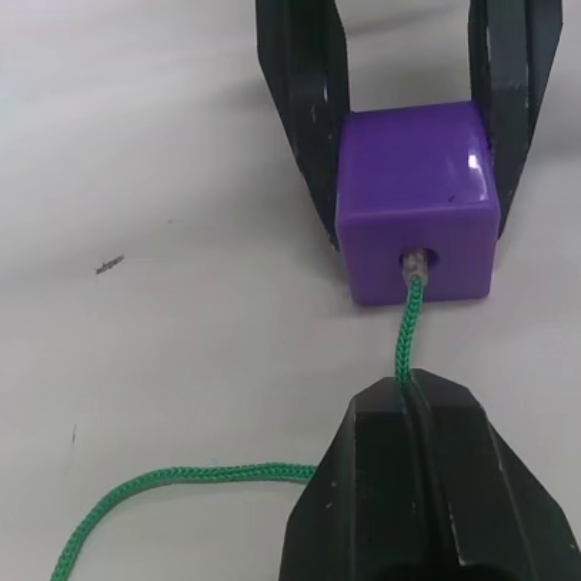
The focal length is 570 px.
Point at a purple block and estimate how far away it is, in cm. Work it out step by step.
Location: (416, 170)
Endpoints: (337, 209), (497, 198)
Span in the image = √((497 - 337)² + (209 - 198)²) = 160 px
True span ≈ 2.9 cm
Depth = focal length × true span / span in the image = 570 × 2.9 / 160 = 10.3 cm
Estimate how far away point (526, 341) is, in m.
0.111
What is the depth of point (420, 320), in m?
0.117
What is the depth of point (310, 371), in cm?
11.4
